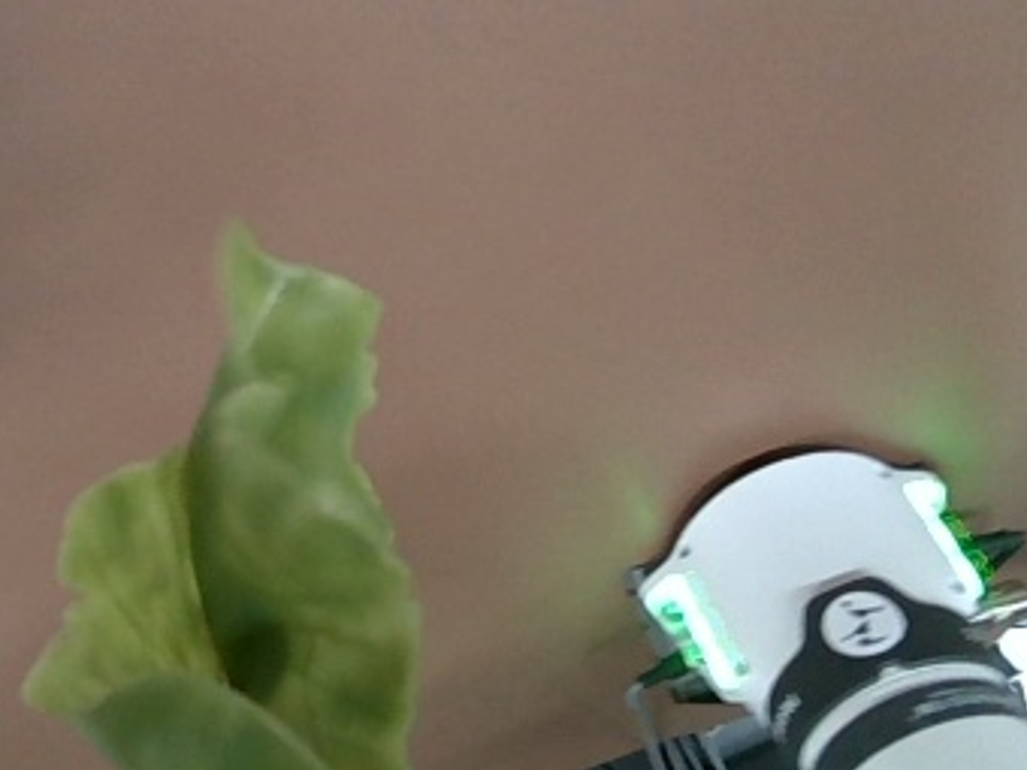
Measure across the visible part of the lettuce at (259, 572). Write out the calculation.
True size ≈ 4.0 cm
Edges: (60, 565), (410, 579)
Apparent size = √((410 - 60)² + (579 - 565)²) = 350 px
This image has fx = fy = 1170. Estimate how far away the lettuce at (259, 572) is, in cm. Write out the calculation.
Distance from the camera = focal length · true size / apparent size = 1170 · 4.0 / 350 = 13.4 cm
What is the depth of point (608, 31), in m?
0.501
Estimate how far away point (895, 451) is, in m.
0.689
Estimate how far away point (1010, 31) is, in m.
0.530
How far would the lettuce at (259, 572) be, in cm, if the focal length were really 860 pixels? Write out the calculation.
Distance from the camera = focal length · true size / apparent size = 860 · 4.0 / 350 = 9.8 cm
